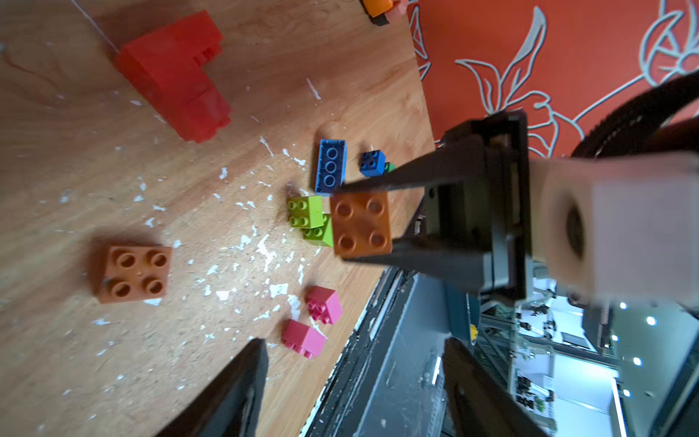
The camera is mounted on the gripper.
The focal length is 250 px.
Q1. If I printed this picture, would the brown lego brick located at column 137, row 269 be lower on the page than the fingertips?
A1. No.

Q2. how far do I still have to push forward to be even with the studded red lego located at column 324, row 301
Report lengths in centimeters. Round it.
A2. 14cm.

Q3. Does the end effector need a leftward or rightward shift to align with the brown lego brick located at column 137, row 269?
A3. Left.

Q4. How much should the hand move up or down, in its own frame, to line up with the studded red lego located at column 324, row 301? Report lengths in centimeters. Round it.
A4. Down 12cm.

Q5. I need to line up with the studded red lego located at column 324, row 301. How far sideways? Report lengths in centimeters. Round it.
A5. Left 3cm.

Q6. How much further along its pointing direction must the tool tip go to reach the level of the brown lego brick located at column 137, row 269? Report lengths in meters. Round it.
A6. 0.06m.

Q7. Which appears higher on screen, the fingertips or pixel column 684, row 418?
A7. The fingertips.

